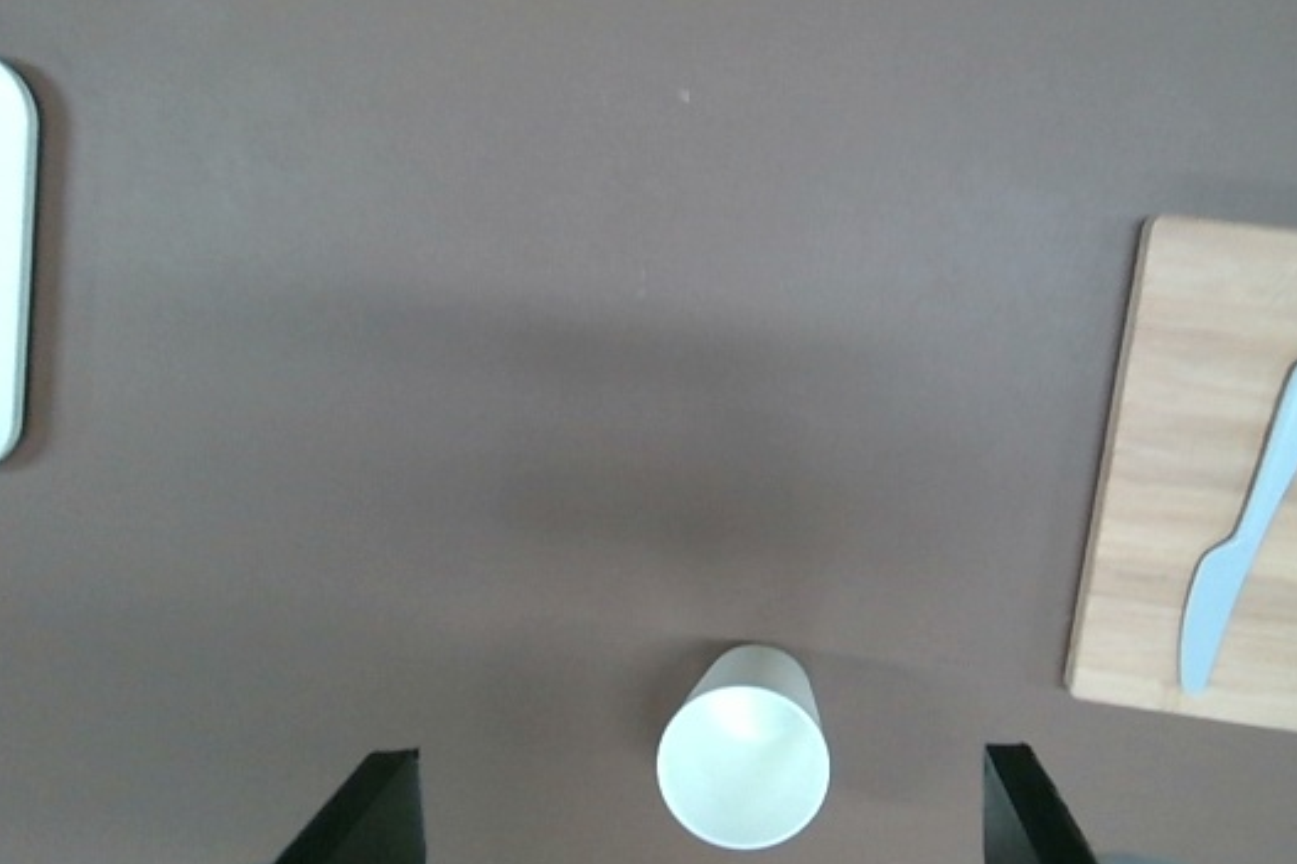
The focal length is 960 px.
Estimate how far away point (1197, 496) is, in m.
0.459
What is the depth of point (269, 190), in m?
0.486
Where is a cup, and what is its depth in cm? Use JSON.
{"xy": [742, 754], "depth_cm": 48.3}
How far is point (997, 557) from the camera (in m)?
0.480
